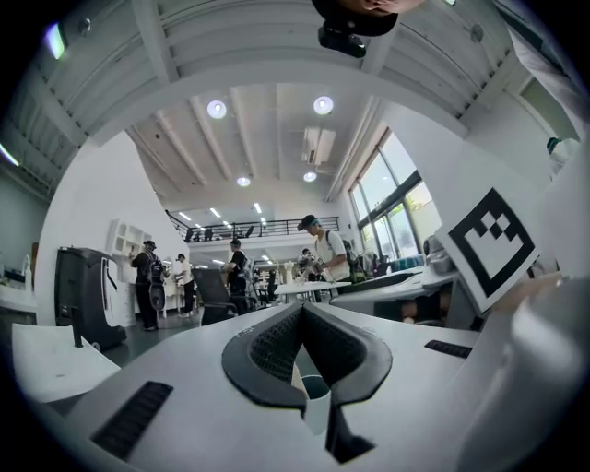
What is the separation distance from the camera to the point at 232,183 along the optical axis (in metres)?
6.17

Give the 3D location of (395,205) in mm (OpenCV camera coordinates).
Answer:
(2665, -806, 3352)

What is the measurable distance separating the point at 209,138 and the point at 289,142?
2916 mm

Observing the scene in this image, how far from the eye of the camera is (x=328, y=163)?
17.789 feet

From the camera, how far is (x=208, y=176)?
5740 mm

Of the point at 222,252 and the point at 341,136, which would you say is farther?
the point at 222,252

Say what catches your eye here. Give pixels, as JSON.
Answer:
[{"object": "cup", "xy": [315, 398]}]

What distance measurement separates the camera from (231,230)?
624.0 cm

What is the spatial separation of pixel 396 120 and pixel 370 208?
9.442 feet

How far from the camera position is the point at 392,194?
3254 millimetres

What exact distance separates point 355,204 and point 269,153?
161.04 inches

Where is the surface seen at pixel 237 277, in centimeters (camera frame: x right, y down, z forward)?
(-106.9, 77.0, 228.6)

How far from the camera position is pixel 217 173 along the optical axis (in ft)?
18.65

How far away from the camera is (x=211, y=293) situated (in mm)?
1152

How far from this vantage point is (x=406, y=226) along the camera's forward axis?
10.092 ft

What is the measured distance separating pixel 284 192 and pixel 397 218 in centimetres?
479.2

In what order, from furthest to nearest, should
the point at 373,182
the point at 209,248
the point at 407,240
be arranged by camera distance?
the point at 209,248, the point at 373,182, the point at 407,240

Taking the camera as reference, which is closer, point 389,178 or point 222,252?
point 389,178
